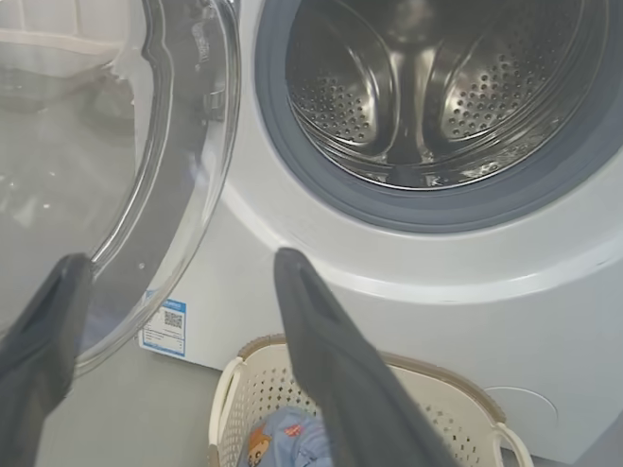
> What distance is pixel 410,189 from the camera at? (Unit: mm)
503 millimetres.
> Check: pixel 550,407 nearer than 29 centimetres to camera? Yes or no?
No.
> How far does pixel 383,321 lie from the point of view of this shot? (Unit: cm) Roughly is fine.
55 centimetres.
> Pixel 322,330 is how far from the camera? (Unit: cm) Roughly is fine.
9 centimetres.
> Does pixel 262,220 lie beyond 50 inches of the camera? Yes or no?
No.
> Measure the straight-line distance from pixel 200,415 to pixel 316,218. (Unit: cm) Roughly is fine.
30 centimetres.
